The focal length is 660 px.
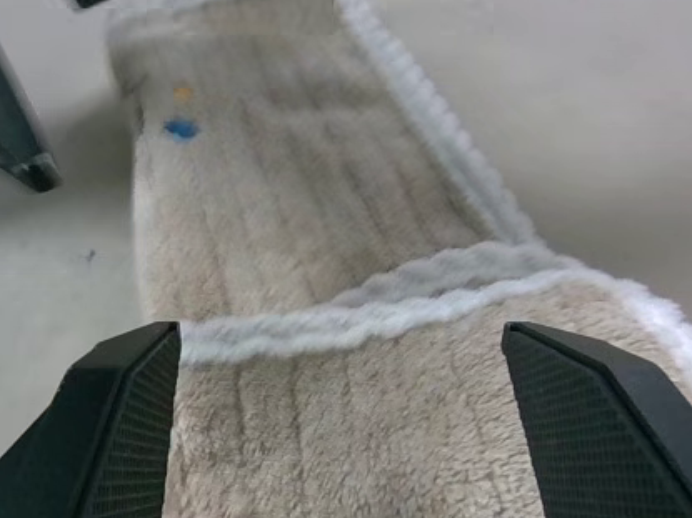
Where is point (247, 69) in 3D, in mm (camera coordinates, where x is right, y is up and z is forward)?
(-36, 70, 240)

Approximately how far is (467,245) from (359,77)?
86 millimetres

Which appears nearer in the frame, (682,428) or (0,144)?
(682,428)

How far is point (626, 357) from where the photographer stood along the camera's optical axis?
84mm

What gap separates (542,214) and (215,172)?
9.6cm

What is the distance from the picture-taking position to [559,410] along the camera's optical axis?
0.089 meters

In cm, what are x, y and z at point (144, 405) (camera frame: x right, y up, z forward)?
(-2.5, -1.8, 7.7)

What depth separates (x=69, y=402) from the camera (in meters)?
0.069

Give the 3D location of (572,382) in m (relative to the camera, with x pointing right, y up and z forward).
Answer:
(0.028, -0.016, 0.085)

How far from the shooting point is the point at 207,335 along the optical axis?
15.4 cm

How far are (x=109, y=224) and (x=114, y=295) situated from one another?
0.029 metres

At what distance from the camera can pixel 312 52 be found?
0.245m

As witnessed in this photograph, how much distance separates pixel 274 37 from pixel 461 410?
17.3cm

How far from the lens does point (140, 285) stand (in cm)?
17.4

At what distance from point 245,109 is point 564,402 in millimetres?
165

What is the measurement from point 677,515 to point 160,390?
60 millimetres

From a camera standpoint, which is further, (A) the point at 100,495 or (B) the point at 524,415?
(B) the point at 524,415

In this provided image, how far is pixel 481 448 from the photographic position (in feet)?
0.429

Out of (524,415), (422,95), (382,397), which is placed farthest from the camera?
(422,95)

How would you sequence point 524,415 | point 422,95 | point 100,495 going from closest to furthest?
point 100,495
point 524,415
point 422,95

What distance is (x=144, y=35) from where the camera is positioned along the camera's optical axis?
0.831 feet

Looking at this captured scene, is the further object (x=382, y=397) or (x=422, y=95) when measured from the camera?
(x=422, y=95)

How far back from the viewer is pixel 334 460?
0.134 metres
